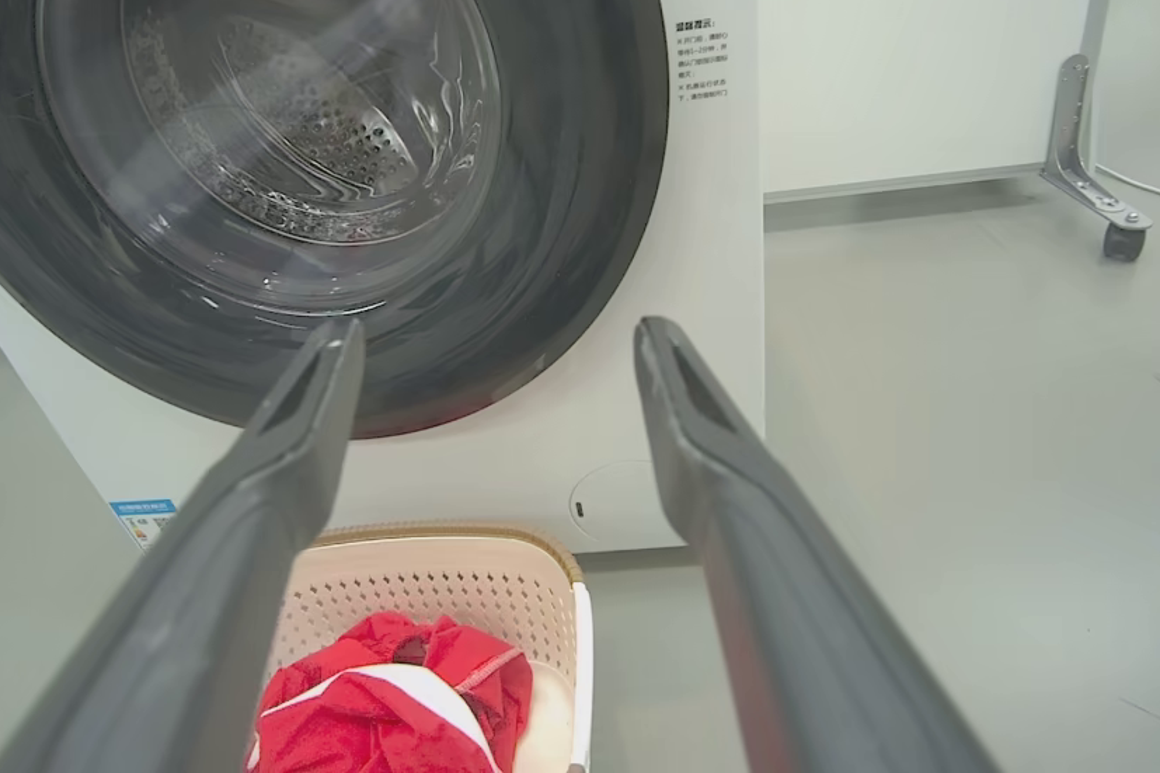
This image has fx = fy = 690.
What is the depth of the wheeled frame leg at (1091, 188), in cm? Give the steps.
Real size ≈ 26.4 cm
Edges: (1054, 91), (1119, 260)
Size in pixels = √((1119 - 1054)² + (260 - 91)²) = 181 px
Depth = focal length · real size / size in pixels = 690 · 26.4 / 181 = 100.6 cm
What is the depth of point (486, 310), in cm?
48.9
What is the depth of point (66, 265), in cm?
50.3
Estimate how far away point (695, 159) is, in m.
0.451
